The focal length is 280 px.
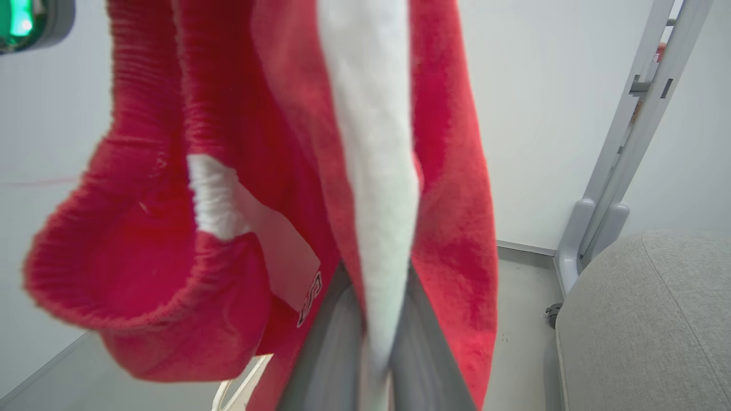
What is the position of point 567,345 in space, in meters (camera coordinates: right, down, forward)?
(0.304, 0.213, 0.411)

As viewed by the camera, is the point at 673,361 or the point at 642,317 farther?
the point at 642,317

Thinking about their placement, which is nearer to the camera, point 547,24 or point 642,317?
point 642,317

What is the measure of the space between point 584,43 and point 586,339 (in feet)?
1.646

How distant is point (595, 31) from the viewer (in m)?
0.477

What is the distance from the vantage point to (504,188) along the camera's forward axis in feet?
2.195

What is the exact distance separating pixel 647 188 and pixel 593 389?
467mm

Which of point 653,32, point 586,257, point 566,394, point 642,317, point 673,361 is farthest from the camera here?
point 586,257

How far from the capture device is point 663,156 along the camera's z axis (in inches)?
20.45

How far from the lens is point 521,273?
28.94 inches

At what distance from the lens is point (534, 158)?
2.017 feet

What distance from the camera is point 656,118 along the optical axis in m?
0.499

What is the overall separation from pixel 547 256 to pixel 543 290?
132 mm

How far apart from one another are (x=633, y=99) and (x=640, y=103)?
0.016 metres

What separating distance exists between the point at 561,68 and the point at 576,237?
0.378m

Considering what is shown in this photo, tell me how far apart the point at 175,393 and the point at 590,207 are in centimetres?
92.3

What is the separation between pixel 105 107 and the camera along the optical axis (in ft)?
1.689

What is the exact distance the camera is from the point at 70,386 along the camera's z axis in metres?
0.498

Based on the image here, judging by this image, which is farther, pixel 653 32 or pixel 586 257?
pixel 586 257

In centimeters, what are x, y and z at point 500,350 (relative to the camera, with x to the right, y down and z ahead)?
(27.2, 29.5, 55.8)

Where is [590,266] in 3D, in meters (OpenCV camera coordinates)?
(0.349, 0.096, 0.425)

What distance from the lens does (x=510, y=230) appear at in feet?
2.342

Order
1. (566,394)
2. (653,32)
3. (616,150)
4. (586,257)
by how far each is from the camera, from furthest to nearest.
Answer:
1. (586,257)
2. (616,150)
3. (653,32)
4. (566,394)
